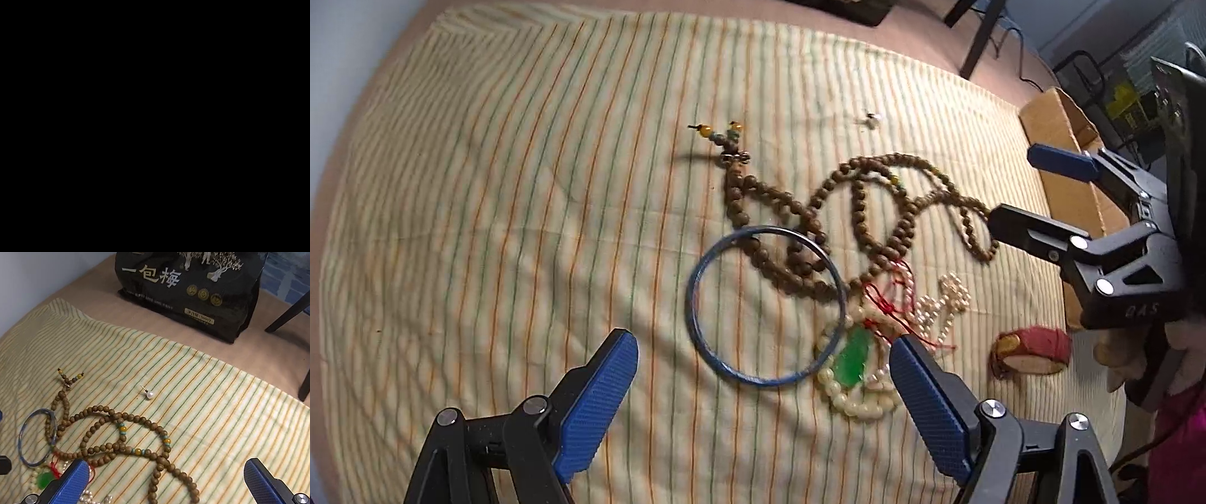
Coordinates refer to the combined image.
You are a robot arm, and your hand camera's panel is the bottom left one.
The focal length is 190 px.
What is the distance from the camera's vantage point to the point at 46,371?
9.16 inches

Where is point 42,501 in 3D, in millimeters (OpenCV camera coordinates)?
(-52, 52, 57)

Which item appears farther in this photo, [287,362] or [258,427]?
[287,362]

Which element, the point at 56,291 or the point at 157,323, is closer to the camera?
the point at 157,323

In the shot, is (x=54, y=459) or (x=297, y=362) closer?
(x=54, y=459)

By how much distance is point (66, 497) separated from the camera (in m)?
0.069

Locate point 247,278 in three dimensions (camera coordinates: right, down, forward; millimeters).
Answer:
(104, -122, 175)

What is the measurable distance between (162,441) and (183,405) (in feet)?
0.144

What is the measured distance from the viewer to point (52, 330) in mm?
285

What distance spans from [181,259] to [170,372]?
0.551 ft

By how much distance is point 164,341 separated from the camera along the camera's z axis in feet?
0.783

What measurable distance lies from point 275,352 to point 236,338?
0.064m

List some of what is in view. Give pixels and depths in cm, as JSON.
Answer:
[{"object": "wooden beads", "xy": [122, 437], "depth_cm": 16.8}, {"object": "pearl stud earring", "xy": [149, 393], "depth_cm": 19.6}, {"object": "pouch", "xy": [194, 282], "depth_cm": 22.4}]

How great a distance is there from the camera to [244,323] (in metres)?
0.237

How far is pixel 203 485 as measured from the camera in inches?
5.47

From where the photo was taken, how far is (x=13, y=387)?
8.94 inches

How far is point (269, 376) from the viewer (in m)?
0.204

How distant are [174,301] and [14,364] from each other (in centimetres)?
28.3
